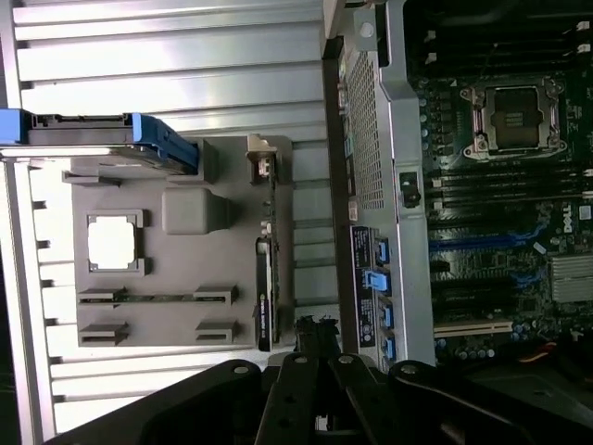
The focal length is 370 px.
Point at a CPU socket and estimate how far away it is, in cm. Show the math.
Pixel: (515, 120)
Opposite edges: (472, 121), (557, 116)
Size in pixels = √((557 − 472)² + (121 − 116)²) = 85 px
Physical size ≈ 8.4 cm
Depth = focal length × physical size ÷ size in pixels = 370 × 8.4 ÷ 85 = 36.6 cm
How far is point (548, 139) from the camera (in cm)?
34.5
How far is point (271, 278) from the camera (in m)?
0.290
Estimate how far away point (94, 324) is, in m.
0.359
